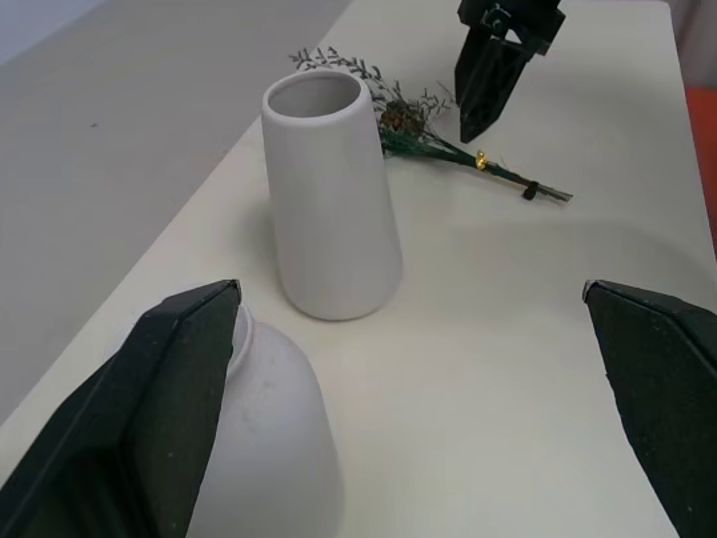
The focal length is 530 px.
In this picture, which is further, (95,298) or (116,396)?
(95,298)

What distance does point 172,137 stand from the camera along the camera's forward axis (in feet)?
1.64

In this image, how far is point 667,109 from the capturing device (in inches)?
18.27

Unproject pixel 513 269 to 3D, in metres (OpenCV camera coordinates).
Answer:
(0.105, 0.000, 0.353)

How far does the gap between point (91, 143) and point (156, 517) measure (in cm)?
51.7

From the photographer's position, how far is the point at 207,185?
1.458 ft

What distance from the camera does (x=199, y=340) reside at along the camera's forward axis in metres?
0.08

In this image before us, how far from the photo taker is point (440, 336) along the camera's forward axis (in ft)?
1.06

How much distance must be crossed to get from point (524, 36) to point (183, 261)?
0.28 meters

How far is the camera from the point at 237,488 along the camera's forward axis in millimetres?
165

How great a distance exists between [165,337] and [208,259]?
1.062ft

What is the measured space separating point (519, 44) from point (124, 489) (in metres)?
0.35

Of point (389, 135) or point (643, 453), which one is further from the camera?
point (389, 135)

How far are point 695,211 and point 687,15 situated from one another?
3.468 feet

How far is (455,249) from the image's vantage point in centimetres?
37.0

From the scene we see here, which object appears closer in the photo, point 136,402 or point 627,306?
point 136,402

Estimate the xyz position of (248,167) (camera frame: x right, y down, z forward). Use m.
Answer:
(-0.096, -0.089, 0.458)

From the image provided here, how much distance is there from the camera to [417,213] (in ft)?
1.31

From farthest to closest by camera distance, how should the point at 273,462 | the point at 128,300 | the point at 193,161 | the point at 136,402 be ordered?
1. the point at 193,161
2. the point at 128,300
3. the point at 273,462
4. the point at 136,402

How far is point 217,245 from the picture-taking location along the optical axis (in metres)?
0.39

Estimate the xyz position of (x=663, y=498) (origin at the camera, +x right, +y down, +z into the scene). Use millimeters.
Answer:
(46, 35, 79)

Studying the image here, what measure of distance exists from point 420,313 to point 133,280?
8.14 inches

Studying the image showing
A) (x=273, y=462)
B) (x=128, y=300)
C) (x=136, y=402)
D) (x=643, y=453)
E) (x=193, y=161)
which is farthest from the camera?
(x=193, y=161)
